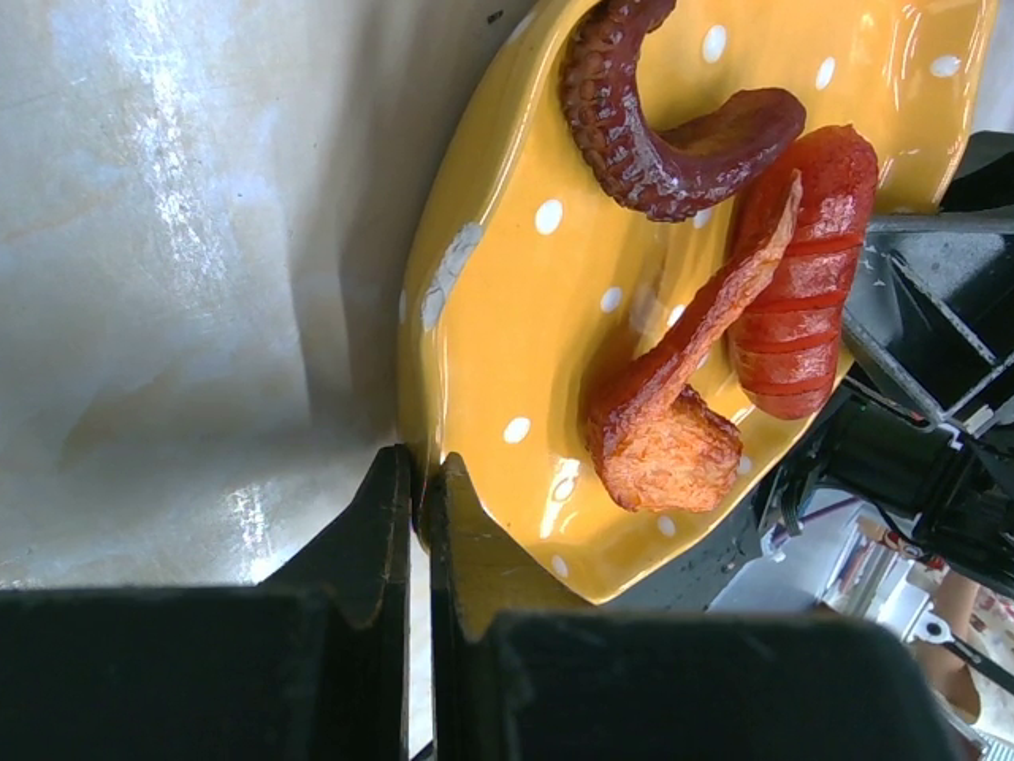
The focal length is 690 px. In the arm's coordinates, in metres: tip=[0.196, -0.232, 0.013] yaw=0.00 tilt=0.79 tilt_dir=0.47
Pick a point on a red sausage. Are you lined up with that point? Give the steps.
Red sausage: pixel (786, 328)
Where the gripper would land if lowered vertically: (388, 448)
Offset right in the image ~ 0.107 m
Offset up in the image ~ 0.010 m
Image right, in the arm's axes = (cos(yaw), sin(yaw)) = (cos(0.00), sin(0.00)) = (1.000, 0.000)
Image up, in the arm's axes = (-sin(yaw), cos(yaw)) = (0.000, 1.000)
Move = offset right * image right + offset up * image up = 0.107 * (1.000, 0.000) + 0.010 * (0.000, 1.000) = (0.107, 0.010) m
Target = tip + move = (0.196, -0.232) + (0.107, 0.010) = (0.303, -0.222) m
Distance to move = sqrt(0.107**2 + 0.010**2) = 0.107 m
Lined up (within 0.02 m)? 0.107 >= 0.02, so no
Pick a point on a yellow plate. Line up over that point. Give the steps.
Yellow plate: pixel (544, 270)
Where the gripper would land if lowered vertically: (388, 448)
Offset right in the image ~ 0.034 m
Offset up in the image ~ 0.038 m
Image right, in the arm's axes = (cos(yaw), sin(yaw)) = (cos(0.00), sin(0.00)) = (1.000, 0.000)
Image up, in the arm's axes = (-sin(yaw), cos(yaw)) = (0.000, 1.000)
Move = offset right * image right + offset up * image up = 0.034 * (1.000, 0.000) + 0.038 * (0.000, 1.000) = (0.034, 0.038) m
Target = tip + move = (0.196, -0.232) + (0.034, 0.038) = (0.230, -0.194) m
Distance to move = sqrt(0.034**2 + 0.038**2) = 0.051 m
Lined up to begin with (within 0.02 m)? 0.051 >= 0.02, so no
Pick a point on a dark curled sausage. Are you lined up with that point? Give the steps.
Dark curled sausage: pixel (666, 173)
Where the gripper would land if lowered vertically: (388, 448)
Offset right in the image ~ 0.046 m
Offset up in the image ~ 0.060 m
Image right, in the arm's axes = (cos(yaw), sin(yaw)) = (cos(0.00), sin(0.00)) = (1.000, 0.000)
Image up, in the arm's axes = (-sin(yaw), cos(yaw)) = (0.000, 1.000)
Move = offset right * image right + offset up * image up = 0.046 * (1.000, 0.000) + 0.060 * (0.000, 1.000) = (0.046, 0.060) m
Target = tip + move = (0.196, -0.232) + (0.046, 0.060) = (0.242, -0.172) m
Distance to move = sqrt(0.046**2 + 0.060**2) = 0.076 m
Lined up (within 0.02 m)? 0.076 >= 0.02, so no
